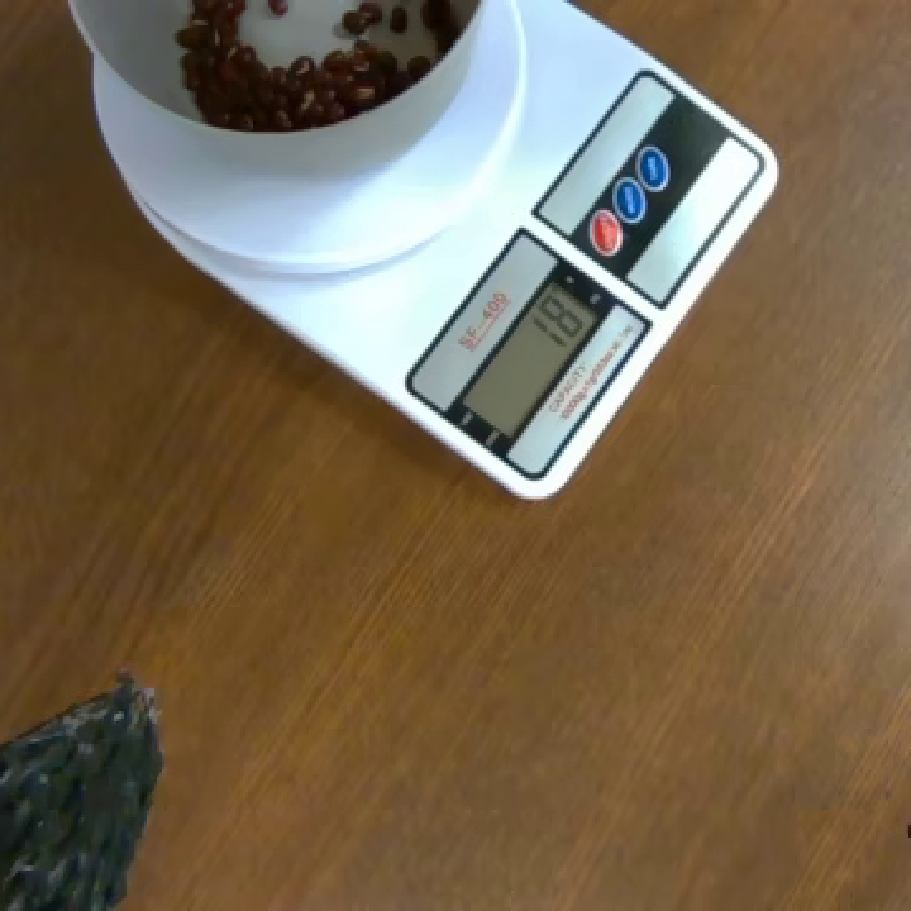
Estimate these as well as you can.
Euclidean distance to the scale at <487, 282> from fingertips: 0.206 metres
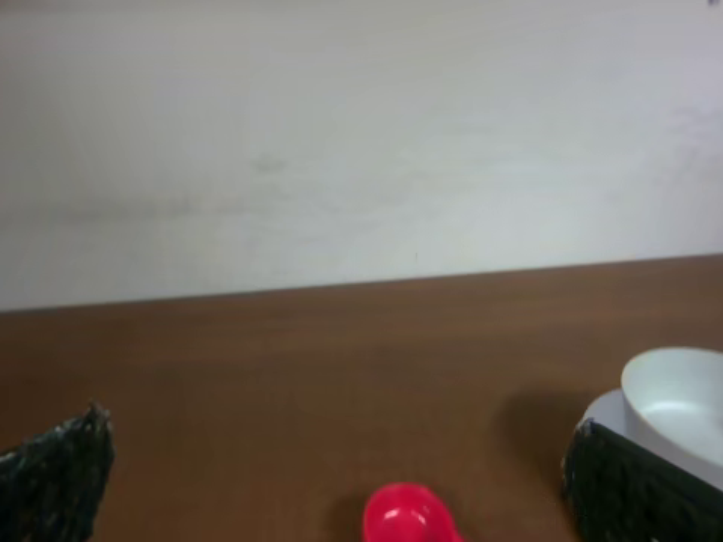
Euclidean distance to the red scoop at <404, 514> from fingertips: 0.275 metres
